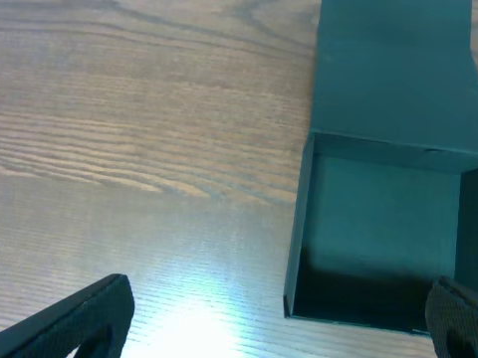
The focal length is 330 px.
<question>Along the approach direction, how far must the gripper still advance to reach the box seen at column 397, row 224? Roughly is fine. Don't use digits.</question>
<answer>twenty-six centimetres</answer>
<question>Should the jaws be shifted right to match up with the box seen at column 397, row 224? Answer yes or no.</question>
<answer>yes</answer>
